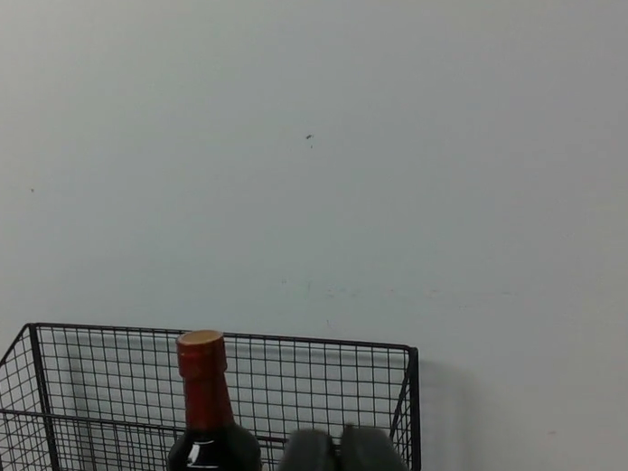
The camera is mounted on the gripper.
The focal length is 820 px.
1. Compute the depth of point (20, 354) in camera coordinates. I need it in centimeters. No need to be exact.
77 cm
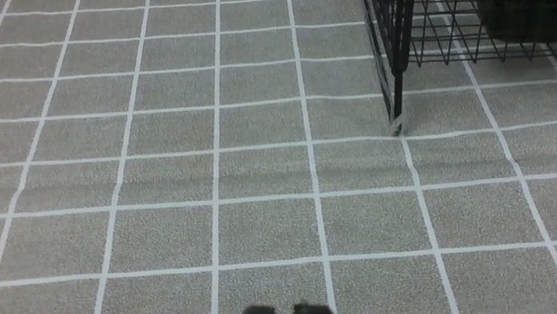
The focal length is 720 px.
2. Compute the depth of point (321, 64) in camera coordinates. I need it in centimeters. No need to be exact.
43 cm
